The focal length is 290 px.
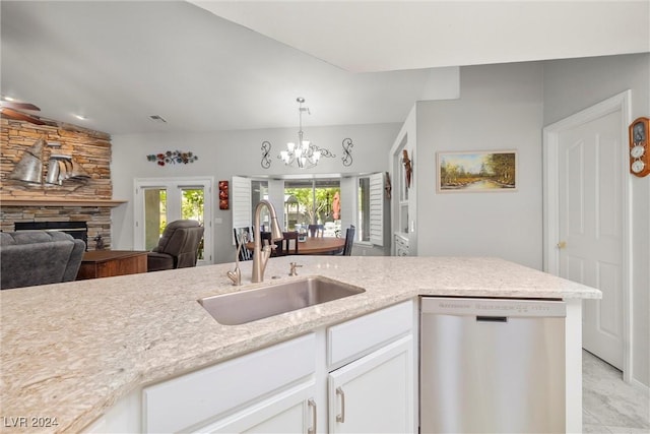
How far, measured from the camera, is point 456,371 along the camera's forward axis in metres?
1.30

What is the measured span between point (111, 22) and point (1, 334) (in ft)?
12.2

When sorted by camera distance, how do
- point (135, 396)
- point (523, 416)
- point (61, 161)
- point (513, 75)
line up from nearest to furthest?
point (135, 396), point (523, 416), point (513, 75), point (61, 161)

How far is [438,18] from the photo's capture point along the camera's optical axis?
1.64 m

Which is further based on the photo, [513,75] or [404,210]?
[404,210]

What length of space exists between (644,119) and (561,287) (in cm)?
151

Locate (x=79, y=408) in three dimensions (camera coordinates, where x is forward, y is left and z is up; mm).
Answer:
(500, 419, -327)

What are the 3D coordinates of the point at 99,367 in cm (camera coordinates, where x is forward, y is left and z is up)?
(63, 49, -32)

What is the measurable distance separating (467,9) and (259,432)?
2078 mm

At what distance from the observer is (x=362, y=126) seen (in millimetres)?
5363

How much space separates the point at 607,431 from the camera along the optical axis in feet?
5.32

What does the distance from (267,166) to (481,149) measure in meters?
3.83

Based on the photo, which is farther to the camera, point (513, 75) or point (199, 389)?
point (513, 75)

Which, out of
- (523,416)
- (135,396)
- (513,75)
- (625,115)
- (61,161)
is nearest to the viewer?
(135,396)

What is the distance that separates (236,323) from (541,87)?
3.38m

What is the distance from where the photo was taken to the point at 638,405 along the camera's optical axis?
180cm

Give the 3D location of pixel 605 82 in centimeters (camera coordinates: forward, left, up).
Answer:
(219, -210, 100)

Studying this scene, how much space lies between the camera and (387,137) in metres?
5.28

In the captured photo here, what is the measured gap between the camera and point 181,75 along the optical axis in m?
4.11

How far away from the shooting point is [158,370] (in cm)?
63

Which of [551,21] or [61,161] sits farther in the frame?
[61,161]

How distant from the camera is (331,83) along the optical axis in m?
4.12

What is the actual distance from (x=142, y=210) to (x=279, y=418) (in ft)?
20.8
